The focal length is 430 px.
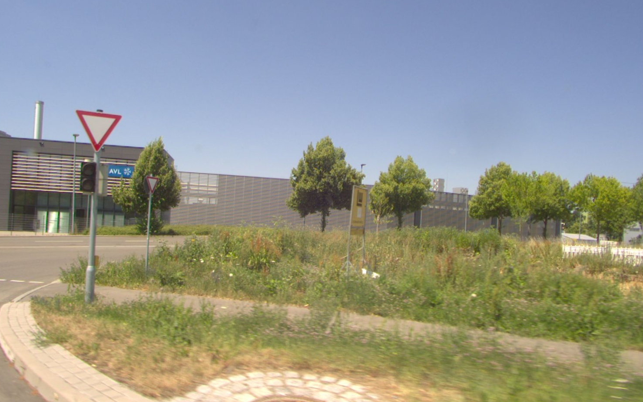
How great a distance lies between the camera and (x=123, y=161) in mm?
57136

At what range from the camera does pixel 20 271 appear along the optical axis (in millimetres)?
14448

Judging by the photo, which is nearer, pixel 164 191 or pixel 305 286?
pixel 305 286

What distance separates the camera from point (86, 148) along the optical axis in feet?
180

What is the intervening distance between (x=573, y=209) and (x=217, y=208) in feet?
162

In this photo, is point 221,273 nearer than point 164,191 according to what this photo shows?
Yes

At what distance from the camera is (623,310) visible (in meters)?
9.12

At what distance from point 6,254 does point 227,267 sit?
14.3 metres

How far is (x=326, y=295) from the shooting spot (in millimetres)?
11209

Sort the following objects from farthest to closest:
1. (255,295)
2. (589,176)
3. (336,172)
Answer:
(589,176)
(336,172)
(255,295)

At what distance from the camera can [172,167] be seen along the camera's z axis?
128 feet

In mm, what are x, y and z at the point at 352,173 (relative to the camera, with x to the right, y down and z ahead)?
(3120, -2696, 44676)

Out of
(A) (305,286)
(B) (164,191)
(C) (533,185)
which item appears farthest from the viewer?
(C) (533,185)

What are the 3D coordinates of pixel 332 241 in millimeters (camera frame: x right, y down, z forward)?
(546, 2118, 23267)

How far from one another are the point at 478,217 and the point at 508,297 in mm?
52253

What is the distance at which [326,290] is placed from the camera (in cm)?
1135

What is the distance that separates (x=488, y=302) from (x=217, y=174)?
53190 mm

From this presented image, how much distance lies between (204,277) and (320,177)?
108 feet

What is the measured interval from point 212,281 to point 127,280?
2.68 meters

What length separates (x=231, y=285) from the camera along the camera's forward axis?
11710mm

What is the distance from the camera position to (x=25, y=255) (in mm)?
19935

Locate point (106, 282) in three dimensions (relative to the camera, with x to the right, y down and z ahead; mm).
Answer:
(-6334, 2317, 12106)

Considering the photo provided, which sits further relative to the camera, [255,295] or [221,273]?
[221,273]
